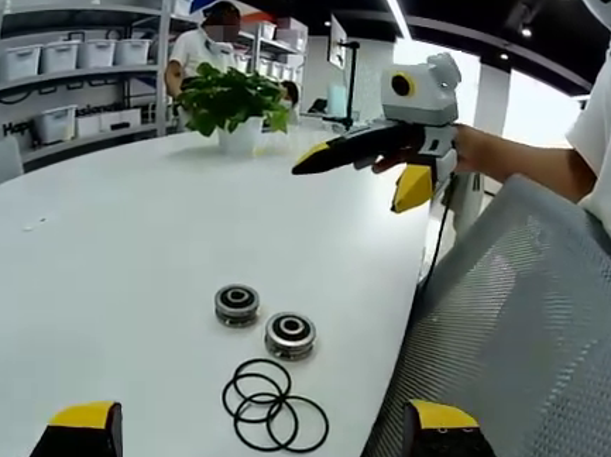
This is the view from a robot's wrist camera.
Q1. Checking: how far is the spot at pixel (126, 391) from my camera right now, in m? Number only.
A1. 0.165

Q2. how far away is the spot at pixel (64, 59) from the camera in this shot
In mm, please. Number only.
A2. 1301

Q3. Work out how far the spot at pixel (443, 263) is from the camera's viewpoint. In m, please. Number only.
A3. 0.356

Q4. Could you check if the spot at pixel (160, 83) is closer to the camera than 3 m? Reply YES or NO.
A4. YES

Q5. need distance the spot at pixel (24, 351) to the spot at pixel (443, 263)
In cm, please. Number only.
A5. 47.7

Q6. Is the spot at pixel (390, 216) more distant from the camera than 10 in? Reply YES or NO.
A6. YES

